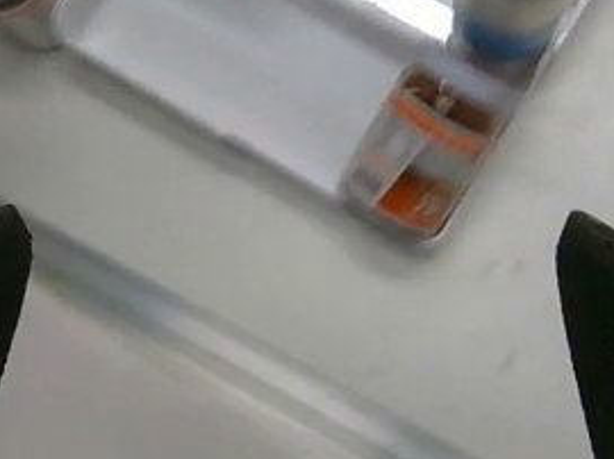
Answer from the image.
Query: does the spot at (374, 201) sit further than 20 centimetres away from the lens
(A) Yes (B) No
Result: A
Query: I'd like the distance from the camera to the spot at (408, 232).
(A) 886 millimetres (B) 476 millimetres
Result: B
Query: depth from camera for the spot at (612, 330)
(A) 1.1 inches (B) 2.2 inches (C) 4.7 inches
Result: C
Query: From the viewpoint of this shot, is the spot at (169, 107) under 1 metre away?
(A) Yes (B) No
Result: A
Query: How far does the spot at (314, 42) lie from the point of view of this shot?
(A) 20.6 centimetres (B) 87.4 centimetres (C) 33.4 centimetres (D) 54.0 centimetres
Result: D
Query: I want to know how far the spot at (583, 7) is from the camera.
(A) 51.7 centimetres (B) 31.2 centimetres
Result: A
